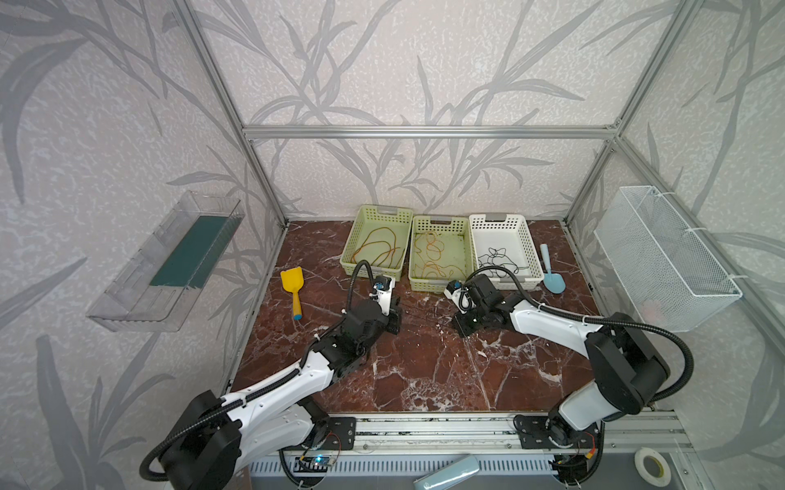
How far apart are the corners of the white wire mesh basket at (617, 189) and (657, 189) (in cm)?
9.5
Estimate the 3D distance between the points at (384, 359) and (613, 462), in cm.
61.3
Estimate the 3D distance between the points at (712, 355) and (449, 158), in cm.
87.9
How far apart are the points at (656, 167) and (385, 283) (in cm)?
82.5
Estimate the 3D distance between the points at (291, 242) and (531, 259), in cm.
89.4
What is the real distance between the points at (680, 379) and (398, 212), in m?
0.923
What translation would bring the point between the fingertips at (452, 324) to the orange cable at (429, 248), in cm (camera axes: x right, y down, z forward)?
-5.5, -22.9, 23.9
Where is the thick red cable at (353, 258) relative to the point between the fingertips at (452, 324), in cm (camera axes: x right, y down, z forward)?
-33.6, -19.0, 19.4
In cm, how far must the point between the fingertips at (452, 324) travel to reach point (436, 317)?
7.8
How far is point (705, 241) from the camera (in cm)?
67.5
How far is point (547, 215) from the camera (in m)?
1.282
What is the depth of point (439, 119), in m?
0.963
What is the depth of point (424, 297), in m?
1.005
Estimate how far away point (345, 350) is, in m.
0.611
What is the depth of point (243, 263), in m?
1.015
